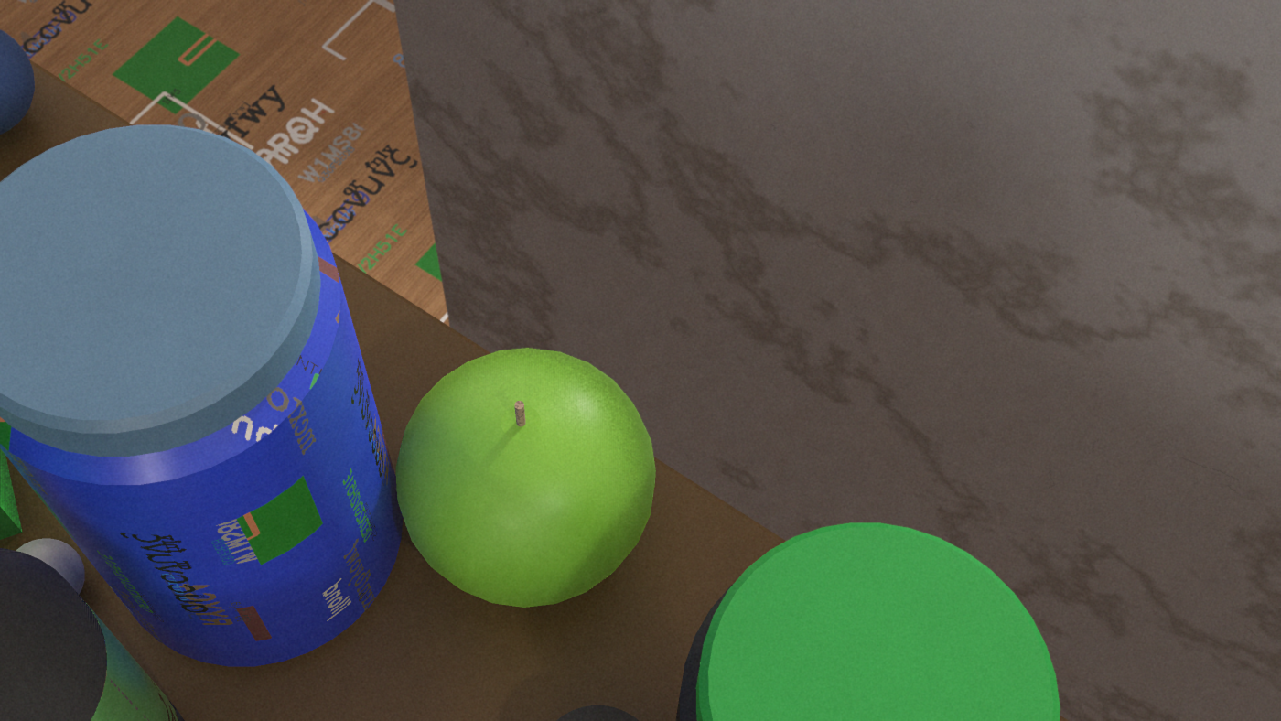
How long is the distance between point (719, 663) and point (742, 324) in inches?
21.70

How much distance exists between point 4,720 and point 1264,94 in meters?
0.445

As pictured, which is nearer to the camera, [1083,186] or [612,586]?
[612,586]

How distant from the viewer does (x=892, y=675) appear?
1.101 feet

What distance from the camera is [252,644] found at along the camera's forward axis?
16.46 inches

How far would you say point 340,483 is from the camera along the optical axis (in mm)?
379

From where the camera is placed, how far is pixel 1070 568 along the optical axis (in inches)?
33.96

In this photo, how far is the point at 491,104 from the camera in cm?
86.3

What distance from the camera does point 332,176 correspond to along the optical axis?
1467 millimetres

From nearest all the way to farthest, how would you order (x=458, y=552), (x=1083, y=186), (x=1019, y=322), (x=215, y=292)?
1. (x=215, y=292)
2. (x=458, y=552)
3. (x=1083, y=186)
4. (x=1019, y=322)

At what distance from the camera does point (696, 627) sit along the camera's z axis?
44.8 cm

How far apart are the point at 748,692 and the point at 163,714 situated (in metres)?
0.163

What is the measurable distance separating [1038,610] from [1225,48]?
0.476 metres

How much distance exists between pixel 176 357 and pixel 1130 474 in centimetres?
55.9

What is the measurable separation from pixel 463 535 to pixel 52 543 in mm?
127

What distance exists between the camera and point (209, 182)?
1.112 ft

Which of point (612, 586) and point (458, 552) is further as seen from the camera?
point (612, 586)

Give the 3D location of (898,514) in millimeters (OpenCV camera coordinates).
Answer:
(160, 95, 940)

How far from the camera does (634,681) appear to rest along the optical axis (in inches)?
17.32

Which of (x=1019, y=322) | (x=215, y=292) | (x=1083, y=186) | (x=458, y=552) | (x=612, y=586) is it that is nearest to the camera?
(x=215, y=292)

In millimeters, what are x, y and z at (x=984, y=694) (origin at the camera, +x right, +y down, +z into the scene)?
(76, 74, 334)

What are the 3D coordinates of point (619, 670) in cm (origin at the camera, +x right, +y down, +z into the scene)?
(-0.6, 9.0, 44.2)

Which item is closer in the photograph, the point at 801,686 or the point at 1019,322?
the point at 801,686
